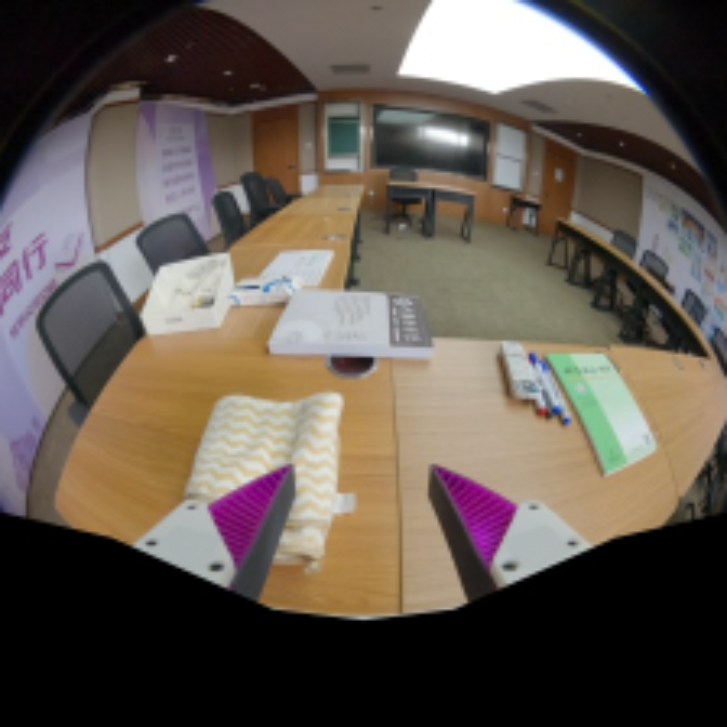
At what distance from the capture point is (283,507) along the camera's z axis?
0.388 ft

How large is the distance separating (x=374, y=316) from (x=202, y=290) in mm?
393

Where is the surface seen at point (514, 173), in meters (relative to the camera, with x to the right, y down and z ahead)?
(3.036, -3.809, 4.136)

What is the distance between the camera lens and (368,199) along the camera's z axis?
4.699 metres

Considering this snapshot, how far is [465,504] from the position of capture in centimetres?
10.3

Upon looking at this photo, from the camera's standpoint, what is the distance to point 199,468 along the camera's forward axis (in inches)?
9.38

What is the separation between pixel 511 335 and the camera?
1848mm

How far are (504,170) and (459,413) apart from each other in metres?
6.005

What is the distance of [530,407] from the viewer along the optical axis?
1.309 feet

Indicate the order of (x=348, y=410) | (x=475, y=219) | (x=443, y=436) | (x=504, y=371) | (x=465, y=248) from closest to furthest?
(x=443, y=436) < (x=348, y=410) < (x=504, y=371) < (x=465, y=248) < (x=475, y=219)

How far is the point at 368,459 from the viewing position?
0.339 meters

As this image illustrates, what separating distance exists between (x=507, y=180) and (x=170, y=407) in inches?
246.61

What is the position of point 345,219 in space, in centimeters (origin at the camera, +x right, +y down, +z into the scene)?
(-9.2, -72.2, 130.3)

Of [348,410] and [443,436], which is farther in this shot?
[348,410]

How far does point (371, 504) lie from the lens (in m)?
0.293

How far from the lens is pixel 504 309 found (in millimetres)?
2132

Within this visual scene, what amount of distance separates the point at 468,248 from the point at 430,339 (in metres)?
3.430

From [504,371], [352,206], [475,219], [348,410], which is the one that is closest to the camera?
[348,410]

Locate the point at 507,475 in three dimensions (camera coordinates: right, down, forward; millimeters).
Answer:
(187, 147, 314)

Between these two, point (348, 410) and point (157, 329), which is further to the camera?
point (157, 329)

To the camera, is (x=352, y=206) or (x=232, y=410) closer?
(x=232, y=410)

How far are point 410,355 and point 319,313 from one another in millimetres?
199

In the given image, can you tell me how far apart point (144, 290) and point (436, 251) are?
339.1 cm
